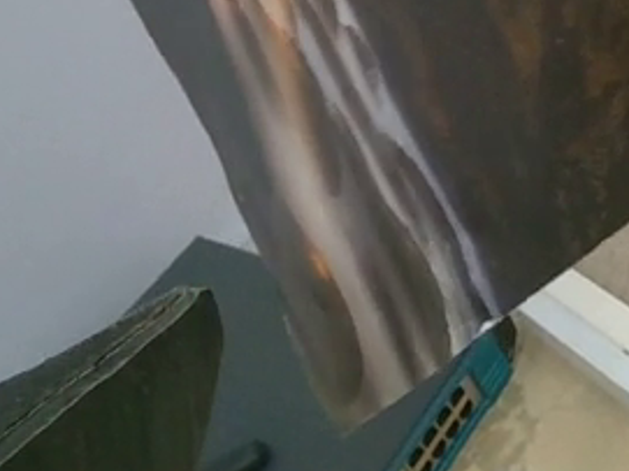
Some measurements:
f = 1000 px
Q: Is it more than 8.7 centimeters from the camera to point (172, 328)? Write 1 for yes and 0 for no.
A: 1
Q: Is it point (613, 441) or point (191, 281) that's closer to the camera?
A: point (613, 441)
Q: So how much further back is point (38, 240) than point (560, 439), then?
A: 17.1 centimeters
